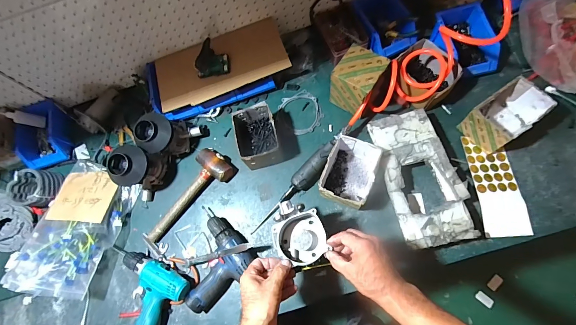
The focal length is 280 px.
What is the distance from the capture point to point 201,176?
750 millimetres

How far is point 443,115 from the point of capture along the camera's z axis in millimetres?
755

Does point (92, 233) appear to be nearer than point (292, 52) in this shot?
Yes

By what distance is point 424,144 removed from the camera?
2.188 feet

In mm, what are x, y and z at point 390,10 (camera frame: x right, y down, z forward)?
(296, -440, 818)

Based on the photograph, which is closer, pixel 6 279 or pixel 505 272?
pixel 6 279

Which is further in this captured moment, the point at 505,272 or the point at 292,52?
the point at 505,272

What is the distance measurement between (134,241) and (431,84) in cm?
86.3

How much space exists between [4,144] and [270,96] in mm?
768

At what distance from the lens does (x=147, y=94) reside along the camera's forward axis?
82.6cm

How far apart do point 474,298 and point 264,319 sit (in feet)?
3.986

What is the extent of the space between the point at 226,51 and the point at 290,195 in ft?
1.402

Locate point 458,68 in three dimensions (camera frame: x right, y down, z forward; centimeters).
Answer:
(41.5, -22.9, 68.7)

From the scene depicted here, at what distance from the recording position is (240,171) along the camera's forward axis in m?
0.783

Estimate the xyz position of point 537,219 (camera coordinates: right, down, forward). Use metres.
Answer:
(0.573, 0.130, 0.648)

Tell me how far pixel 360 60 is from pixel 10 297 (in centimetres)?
109.0

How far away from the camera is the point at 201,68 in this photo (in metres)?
0.747

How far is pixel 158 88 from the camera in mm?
799

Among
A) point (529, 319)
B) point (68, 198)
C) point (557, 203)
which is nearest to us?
point (557, 203)

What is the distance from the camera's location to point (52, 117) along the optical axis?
83.9 cm

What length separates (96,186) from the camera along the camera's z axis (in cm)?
75.8

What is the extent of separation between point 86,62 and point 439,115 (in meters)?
0.976

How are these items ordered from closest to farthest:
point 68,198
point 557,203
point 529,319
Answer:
point 557,203
point 68,198
point 529,319
